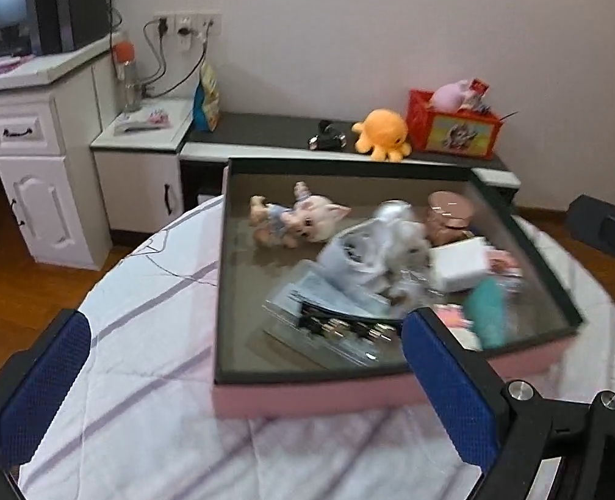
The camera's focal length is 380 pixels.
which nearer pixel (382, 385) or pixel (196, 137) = Pixel (382, 385).
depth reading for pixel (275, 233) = 13.2 inches.
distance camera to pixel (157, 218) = 48.4 inches.
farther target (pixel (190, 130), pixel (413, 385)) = Pixel (190, 130).
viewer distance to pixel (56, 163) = 34.9 inches.
